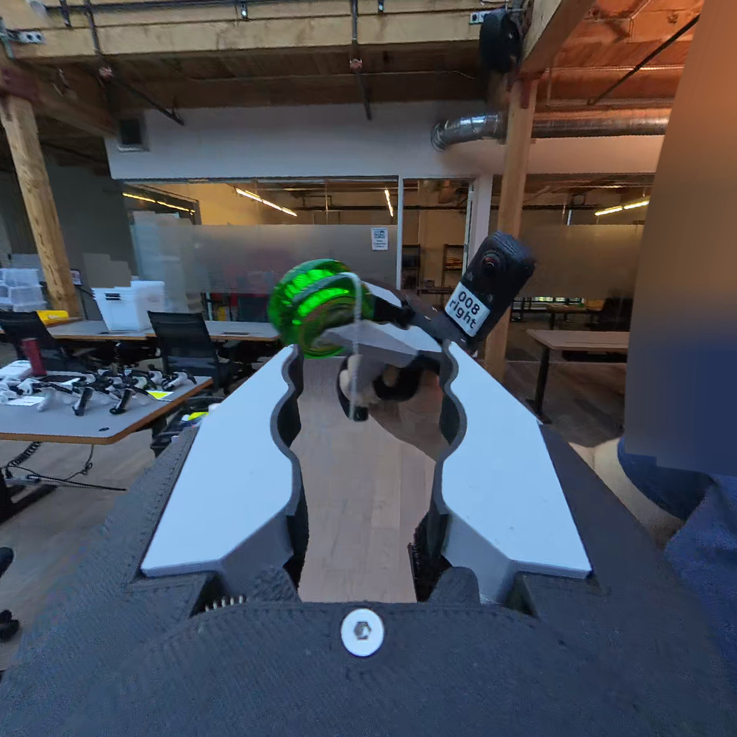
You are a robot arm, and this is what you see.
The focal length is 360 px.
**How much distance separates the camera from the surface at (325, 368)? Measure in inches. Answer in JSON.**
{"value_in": 193.2}

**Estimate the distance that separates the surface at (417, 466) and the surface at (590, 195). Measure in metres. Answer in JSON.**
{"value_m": 4.679}

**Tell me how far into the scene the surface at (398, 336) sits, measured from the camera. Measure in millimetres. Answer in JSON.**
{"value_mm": 228}

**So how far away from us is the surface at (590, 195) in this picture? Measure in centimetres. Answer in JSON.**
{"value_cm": 495.3}

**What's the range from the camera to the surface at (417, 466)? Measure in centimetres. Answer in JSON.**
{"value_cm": 255.3}

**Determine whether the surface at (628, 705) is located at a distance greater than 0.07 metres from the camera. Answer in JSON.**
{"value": false}

